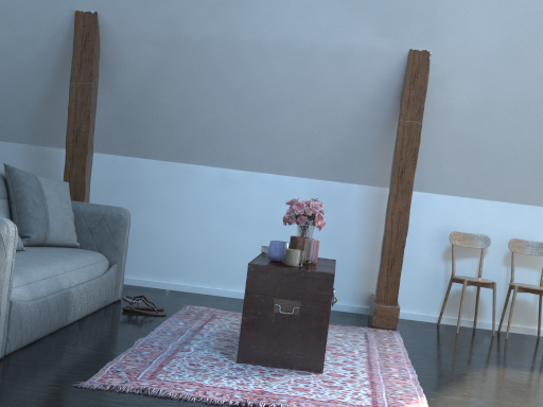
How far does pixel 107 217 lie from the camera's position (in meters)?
6.05

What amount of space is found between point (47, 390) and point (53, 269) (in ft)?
4.53

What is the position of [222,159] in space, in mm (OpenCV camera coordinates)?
(-362, -325, 6971)

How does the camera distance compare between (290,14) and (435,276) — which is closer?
(290,14)

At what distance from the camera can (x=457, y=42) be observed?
6051 mm

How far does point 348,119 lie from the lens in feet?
21.6

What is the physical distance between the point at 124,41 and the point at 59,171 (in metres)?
1.26

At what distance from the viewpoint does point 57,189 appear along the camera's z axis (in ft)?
19.3

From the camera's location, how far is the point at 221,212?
703 cm

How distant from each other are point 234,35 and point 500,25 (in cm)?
173

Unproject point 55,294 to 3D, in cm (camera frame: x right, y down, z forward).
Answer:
(-109, 46, 480)

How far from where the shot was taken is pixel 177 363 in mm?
4412

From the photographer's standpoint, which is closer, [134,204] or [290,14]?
[290,14]

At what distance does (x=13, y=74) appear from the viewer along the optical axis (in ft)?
22.0

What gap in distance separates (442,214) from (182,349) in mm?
2842

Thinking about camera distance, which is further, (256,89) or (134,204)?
(134,204)

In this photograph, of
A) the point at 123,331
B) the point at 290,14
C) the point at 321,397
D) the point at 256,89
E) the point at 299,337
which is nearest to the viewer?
the point at 321,397

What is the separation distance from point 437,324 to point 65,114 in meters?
3.10

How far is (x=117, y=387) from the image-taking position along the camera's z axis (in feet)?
12.4

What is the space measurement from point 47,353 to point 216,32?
274 centimetres

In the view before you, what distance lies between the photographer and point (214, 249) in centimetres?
704

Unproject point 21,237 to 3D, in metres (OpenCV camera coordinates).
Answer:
(-1.47, 0.20, 5.62)

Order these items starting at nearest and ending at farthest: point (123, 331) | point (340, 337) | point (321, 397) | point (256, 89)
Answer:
point (321, 397) → point (123, 331) → point (340, 337) → point (256, 89)
